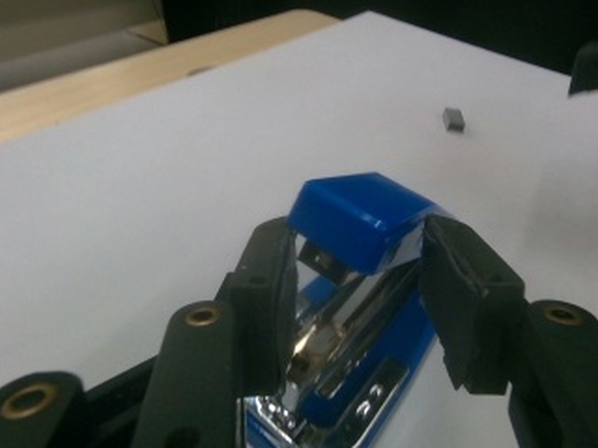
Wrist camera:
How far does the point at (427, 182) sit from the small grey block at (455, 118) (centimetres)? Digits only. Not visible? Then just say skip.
8.5
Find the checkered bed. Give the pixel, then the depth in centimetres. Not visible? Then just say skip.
skip
